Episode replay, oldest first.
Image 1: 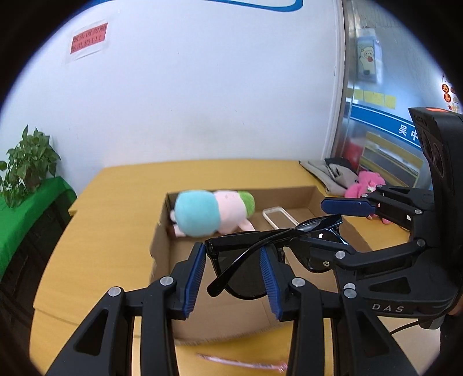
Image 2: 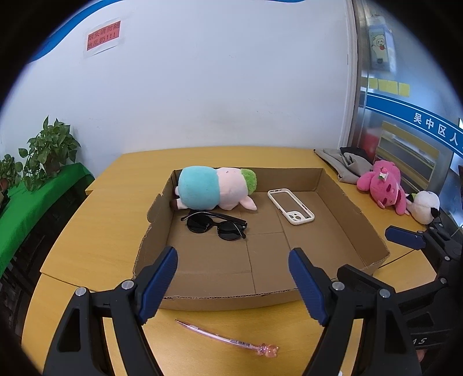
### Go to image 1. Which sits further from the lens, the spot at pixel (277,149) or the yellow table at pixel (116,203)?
The spot at pixel (277,149).

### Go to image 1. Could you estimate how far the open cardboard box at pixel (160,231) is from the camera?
The depth is 0.329 meters.

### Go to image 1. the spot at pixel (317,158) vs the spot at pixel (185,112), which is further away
The spot at pixel (317,158) sits farther back.

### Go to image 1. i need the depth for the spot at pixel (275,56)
The depth is 0.645 meters.

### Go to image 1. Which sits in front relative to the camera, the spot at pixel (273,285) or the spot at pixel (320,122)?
The spot at pixel (273,285).

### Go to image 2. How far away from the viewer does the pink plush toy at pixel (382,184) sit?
Roughly 0.452 meters.

